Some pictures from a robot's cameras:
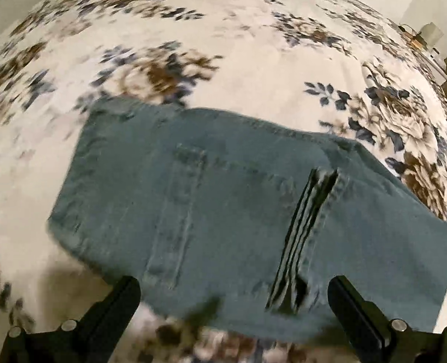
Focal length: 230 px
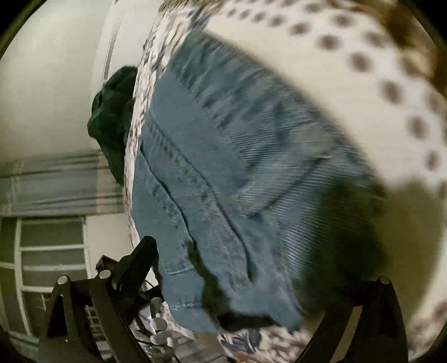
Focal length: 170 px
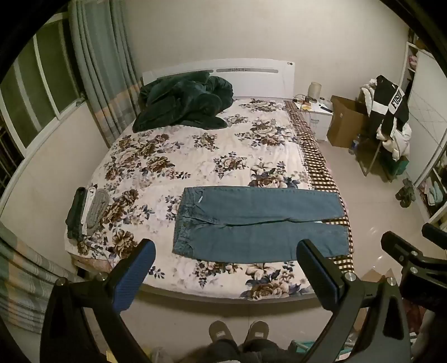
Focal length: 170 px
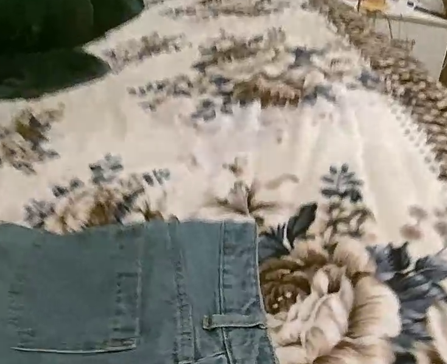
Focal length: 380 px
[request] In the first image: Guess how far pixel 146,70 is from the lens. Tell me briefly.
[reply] The distance between the lens and pixel 146,70 is 29.7 centimeters.
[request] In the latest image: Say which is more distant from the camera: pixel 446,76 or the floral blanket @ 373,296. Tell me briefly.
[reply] Looking at pixel 446,76 and the floral blanket @ 373,296, the one further back is pixel 446,76.
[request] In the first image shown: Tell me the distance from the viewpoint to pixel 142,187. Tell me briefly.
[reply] The z-distance from the camera to pixel 142,187 is 21.5 centimeters.
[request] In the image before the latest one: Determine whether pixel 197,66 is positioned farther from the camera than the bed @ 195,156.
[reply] Yes
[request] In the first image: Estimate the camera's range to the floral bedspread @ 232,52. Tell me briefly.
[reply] Looking through the camera, the floral bedspread @ 232,52 is about 33.1 centimeters away.
